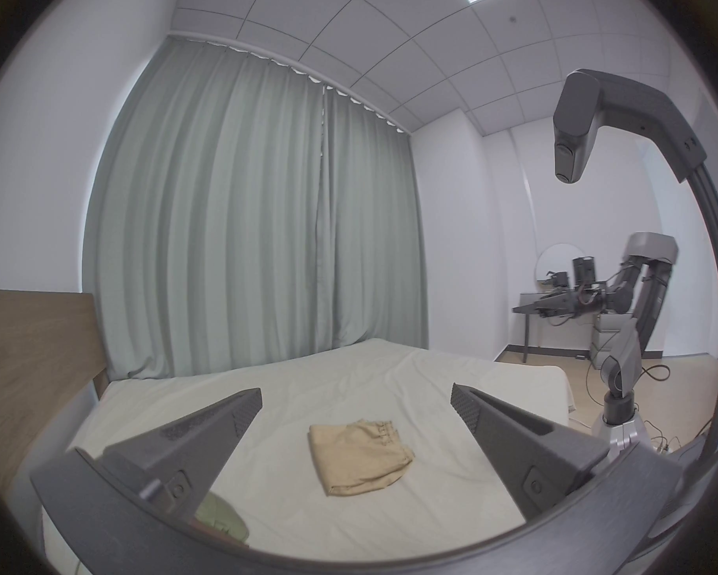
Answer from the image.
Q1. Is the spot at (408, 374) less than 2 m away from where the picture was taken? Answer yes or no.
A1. yes

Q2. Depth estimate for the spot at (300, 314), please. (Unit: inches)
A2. 56.2 in

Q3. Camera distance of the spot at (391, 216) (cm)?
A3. 201.7 cm

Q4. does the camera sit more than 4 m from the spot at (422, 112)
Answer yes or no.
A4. no

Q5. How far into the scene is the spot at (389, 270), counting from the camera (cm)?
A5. 196.6 cm

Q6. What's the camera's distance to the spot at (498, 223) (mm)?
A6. 2095 mm

